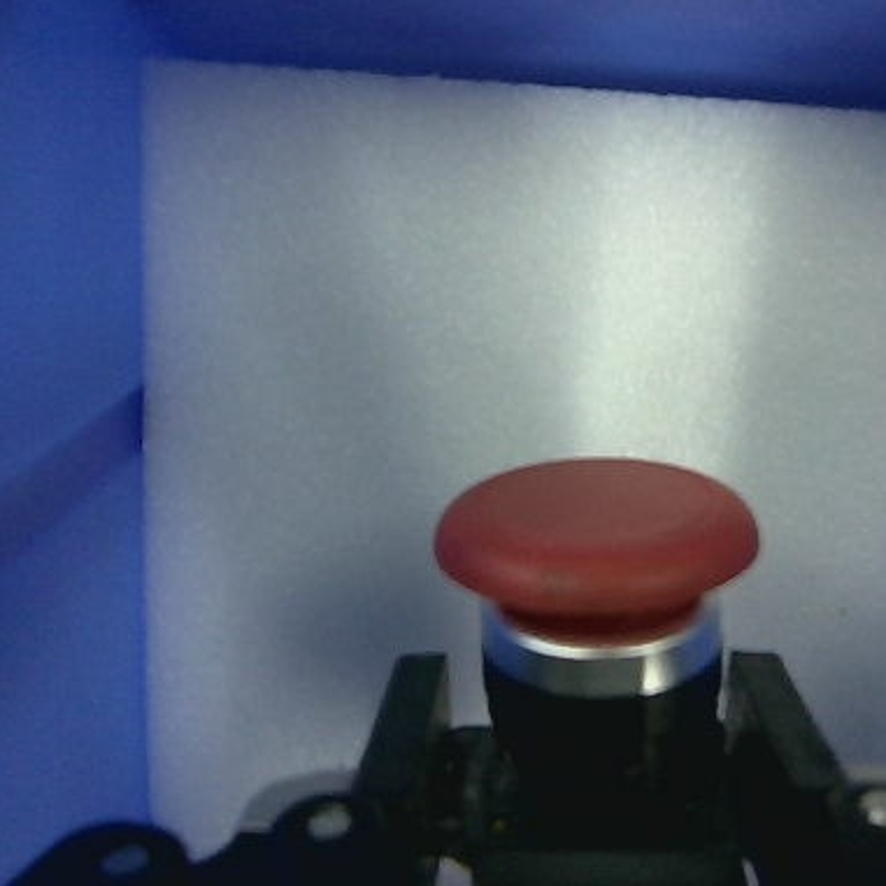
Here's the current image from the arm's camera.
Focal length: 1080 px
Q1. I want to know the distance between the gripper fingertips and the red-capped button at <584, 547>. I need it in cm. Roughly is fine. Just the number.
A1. 4

